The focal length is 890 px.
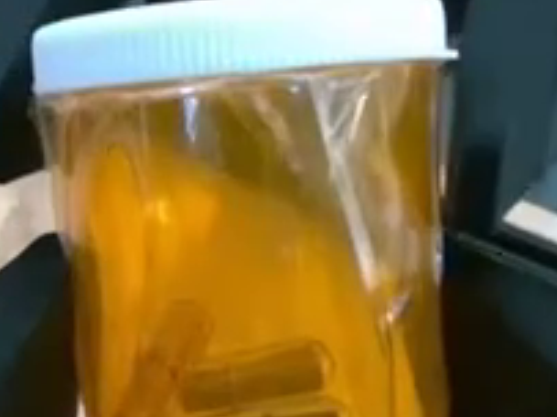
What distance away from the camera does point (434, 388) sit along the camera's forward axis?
9.4 centimetres

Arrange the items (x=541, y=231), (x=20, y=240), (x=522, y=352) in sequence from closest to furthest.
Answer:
1. (x=522, y=352)
2. (x=20, y=240)
3. (x=541, y=231)

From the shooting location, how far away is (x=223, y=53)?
0.278 ft

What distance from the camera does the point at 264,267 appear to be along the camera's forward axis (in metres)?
0.086

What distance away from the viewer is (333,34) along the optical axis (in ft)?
0.285

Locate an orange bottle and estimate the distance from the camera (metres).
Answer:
(251, 300), 0.087 metres

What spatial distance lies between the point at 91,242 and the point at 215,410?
2.0 cm

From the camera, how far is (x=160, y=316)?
0.286 ft

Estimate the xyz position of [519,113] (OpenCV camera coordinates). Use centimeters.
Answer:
(2.9, -1.2, 11.1)

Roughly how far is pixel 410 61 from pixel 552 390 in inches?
1.33

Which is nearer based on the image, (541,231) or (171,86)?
(171,86)

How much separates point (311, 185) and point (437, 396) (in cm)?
2.6

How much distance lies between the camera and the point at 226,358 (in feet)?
0.285

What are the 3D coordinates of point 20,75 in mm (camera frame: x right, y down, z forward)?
(-32, -16, 106)

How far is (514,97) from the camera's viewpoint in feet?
0.364

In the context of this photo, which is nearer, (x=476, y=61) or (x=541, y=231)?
(x=476, y=61)

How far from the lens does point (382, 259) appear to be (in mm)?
90
